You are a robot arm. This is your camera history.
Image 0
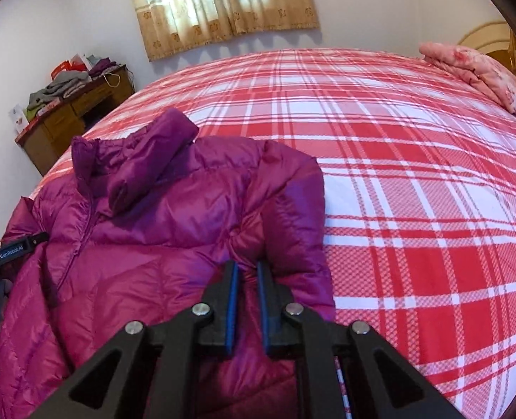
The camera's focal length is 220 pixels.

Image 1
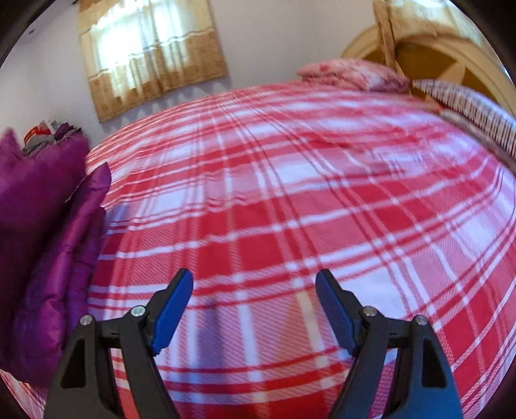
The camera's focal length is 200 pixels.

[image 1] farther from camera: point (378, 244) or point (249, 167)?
It's point (249, 167).
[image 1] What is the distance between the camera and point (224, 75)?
161.3 cm.
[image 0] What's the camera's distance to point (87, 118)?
It's roughly 135.8 cm from the lens.
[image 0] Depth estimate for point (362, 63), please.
It's about 47.8 cm away.
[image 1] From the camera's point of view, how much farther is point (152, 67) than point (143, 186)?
Depth difference is 107.6 cm.
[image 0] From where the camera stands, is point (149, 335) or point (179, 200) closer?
That's point (149, 335).
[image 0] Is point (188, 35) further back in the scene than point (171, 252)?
yes
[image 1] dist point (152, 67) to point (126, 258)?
My estimate is 215.6 cm.
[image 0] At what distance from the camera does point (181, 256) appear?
That's 12.3 cm.
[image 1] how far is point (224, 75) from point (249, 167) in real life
197.8 cm
